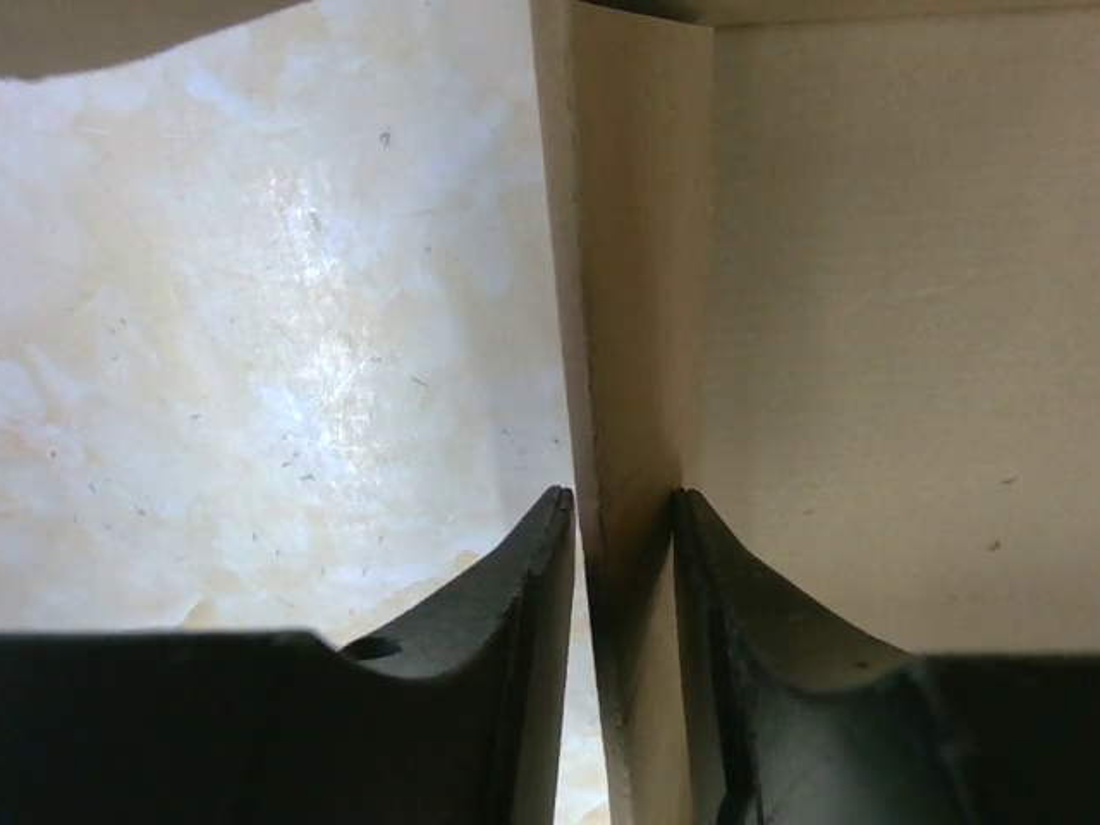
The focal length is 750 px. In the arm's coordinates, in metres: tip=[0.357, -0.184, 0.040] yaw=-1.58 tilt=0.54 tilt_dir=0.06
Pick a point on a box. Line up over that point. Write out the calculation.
Box: at (946, 224)
Going straight down, the gripper lands at: (622, 509)
Error right in the image ≈ 0.065 m
Error up in the image ≈ 0.055 m
Image right, in the arm's axes = (cos(yaw), sin(yaw)) = (cos(-1.58), sin(-1.58)) = (-0.009, -1.000)
Image up, in the arm's axes = (-sin(yaw), cos(yaw)) = (1.000, -0.009)
Move = error right × image right + error up × image up = 0.065 × (-0.009, -1.000) + 0.055 × (1.000, -0.009) = (0.054, -0.065) m
New position = tip + move = (0.357, -0.184) + (0.054, -0.065) = (0.411, -0.249) m
Distance to move = √(0.054² + (-0.065)²) = 0.085 m
Lined up before the move (within 0.02 m)? 0.085 ≥ 0.02, so no
